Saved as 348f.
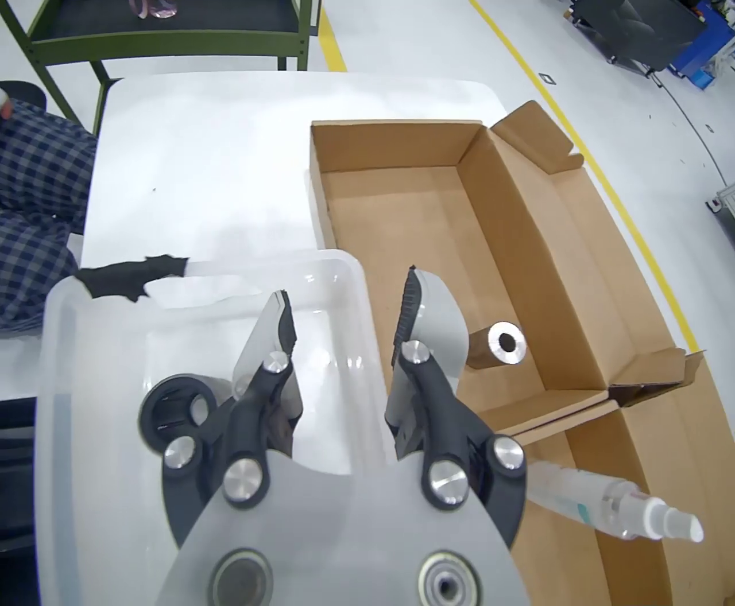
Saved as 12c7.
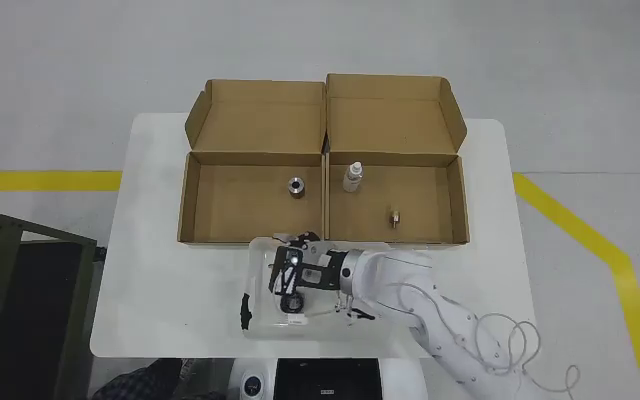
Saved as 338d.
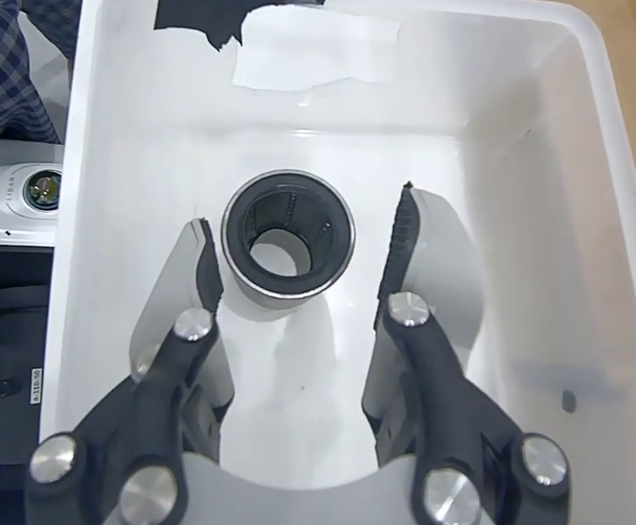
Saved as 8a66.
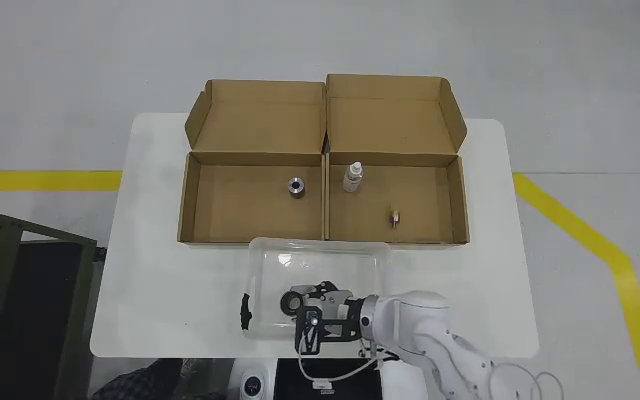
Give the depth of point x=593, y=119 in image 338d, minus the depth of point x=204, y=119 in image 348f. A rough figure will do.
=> -187 millimetres
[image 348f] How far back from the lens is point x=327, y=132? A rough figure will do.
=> About 287 millimetres
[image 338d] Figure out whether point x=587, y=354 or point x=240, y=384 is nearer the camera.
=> Point x=587, y=354
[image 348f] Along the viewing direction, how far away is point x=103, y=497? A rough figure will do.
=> About 200 millimetres
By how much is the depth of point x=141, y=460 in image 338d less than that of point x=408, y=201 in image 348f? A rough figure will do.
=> 278 millimetres
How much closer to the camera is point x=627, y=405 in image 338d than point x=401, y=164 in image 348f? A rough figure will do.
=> 208 millimetres
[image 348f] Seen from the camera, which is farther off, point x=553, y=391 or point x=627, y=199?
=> Point x=627, y=199
